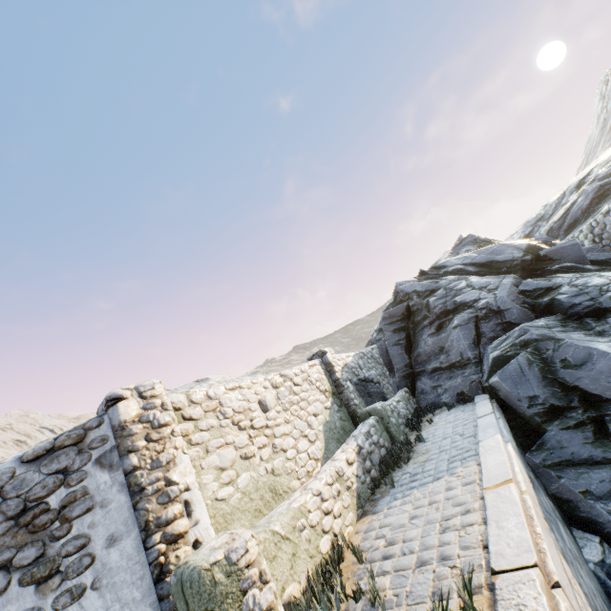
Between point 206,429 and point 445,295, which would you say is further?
point 445,295

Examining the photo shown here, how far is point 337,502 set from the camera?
4.82 metres

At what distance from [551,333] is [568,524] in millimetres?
3936

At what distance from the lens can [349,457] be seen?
5.86 metres

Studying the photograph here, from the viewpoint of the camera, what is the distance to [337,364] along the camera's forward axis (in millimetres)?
9242

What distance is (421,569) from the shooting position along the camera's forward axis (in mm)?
3176

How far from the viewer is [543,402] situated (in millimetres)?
6711

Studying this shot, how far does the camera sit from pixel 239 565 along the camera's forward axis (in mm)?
2883

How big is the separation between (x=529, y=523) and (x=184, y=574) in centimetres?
335

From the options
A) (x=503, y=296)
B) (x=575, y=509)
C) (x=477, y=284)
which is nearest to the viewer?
(x=575, y=509)

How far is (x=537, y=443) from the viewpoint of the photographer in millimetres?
6473

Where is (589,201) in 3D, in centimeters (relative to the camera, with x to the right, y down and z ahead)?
(1338, -488, 1439)

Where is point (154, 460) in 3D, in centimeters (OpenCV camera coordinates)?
(-182, 186, 367)

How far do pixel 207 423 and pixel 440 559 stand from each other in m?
3.41

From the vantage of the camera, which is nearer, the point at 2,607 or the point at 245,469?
the point at 2,607

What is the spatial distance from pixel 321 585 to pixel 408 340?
9.56 metres

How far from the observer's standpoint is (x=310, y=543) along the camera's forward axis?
393cm

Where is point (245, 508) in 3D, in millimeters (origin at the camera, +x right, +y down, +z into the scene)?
(-871, 2962, 4461)

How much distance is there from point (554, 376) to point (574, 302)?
2.14 meters

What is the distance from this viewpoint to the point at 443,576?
2.94 metres

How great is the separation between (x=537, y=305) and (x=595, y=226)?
10.5 ft

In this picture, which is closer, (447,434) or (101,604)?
(101,604)

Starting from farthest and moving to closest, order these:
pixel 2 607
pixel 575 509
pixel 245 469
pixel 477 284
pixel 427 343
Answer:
1. pixel 427 343
2. pixel 477 284
3. pixel 575 509
4. pixel 245 469
5. pixel 2 607
